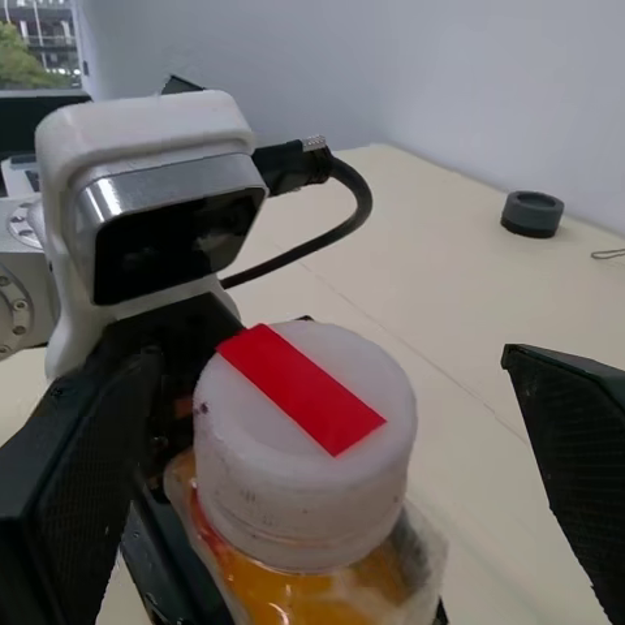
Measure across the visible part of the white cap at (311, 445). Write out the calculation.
Actual size: about 3.8 cm
Edge pixels: (194, 445), (412, 445)
Size in pixels = 412 - 194 = 218 px
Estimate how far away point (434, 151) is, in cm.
79.0
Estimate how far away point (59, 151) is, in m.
0.10
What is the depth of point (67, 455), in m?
0.07
